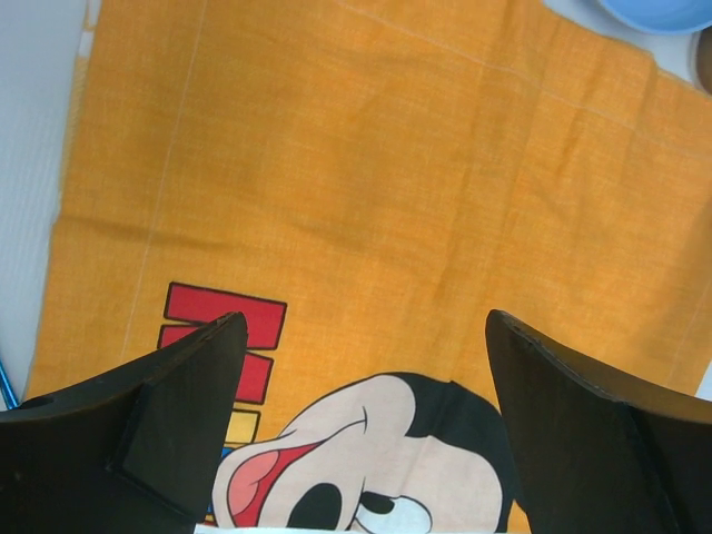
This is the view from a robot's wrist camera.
Question: Please estimate how far the cloth near (389, 167) lies ahead of the gripper tips along its pointing axis. Roughly is fine. Say it as you would aloud.
Answer: Fifteen centimetres.

Question: Tell me which way, left or right, the TCP should go for the cloth near (389, 167).
Answer: Right.

